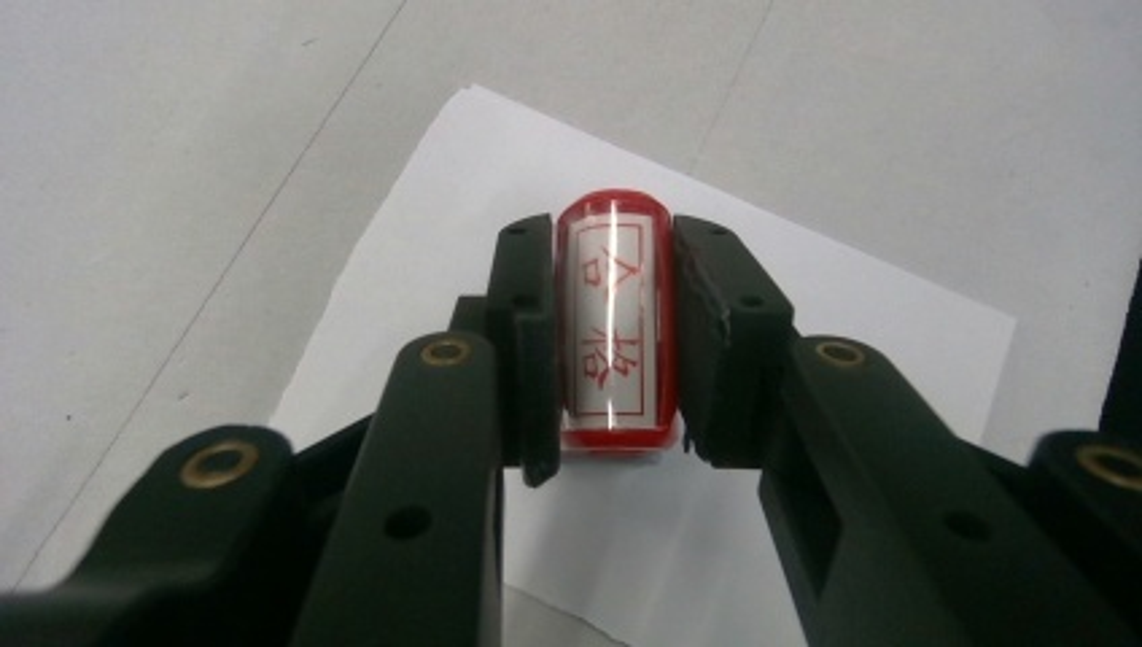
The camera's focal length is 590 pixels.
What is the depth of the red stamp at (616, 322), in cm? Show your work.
Physical span ≈ 4.8 cm
Opposite edges: (611, 190), (621, 451)
Apparent span = √((621 - 611)² + (451 - 190)²) = 261 px
Distance = focal length · physical span / apparent span = 590 · 4.8 / 261 = 10.9 cm
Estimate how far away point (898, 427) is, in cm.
6.6
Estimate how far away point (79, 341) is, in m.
0.137
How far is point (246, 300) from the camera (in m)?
0.139
